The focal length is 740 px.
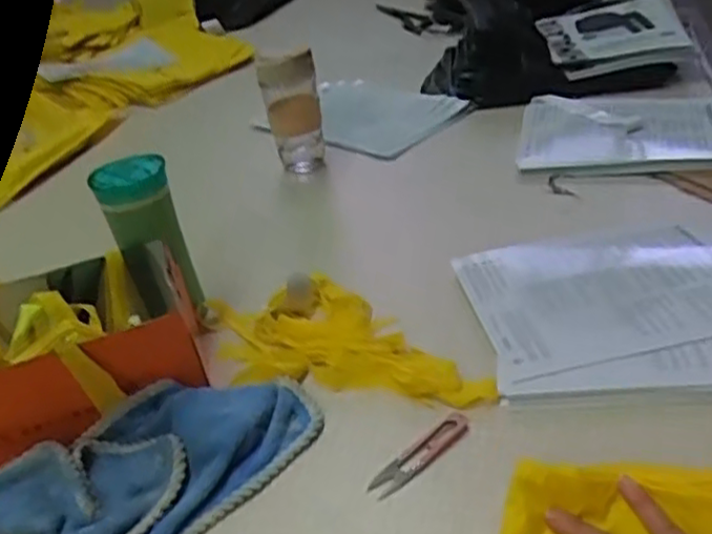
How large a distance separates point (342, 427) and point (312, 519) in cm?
9.2

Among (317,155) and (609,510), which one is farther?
(317,155)

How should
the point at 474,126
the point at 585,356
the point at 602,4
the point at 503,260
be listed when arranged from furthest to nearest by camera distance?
the point at 602,4 → the point at 474,126 → the point at 503,260 → the point at 585,356

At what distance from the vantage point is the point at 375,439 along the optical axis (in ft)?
2.071

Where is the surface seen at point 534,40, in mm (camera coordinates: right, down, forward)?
(287, -364, 1188)

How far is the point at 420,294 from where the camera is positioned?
1136mm

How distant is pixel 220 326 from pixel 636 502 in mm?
470

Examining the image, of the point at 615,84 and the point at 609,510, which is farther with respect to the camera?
the point at 615,84

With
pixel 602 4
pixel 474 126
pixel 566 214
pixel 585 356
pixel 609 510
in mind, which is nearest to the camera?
pixel 609 510

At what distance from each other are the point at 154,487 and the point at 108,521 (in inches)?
1.84

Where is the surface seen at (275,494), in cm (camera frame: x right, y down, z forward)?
(-6.5, 18.5, 59.9)

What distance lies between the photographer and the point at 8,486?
61.7cm

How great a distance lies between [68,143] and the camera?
4.102 feet

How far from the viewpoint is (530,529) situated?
500mm

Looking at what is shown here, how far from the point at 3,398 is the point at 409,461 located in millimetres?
354

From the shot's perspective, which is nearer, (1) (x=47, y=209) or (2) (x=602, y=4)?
(1) (x=47, y=209)

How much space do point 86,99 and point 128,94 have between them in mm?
89

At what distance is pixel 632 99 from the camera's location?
1.215m

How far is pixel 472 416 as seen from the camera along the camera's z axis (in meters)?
0.632

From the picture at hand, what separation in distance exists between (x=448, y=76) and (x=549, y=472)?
82.8cm

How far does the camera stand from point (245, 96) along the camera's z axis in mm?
1075

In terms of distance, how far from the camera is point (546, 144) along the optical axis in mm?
1067

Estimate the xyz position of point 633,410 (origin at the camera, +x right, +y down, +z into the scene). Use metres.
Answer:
(0.234, 0.121, 0.621)
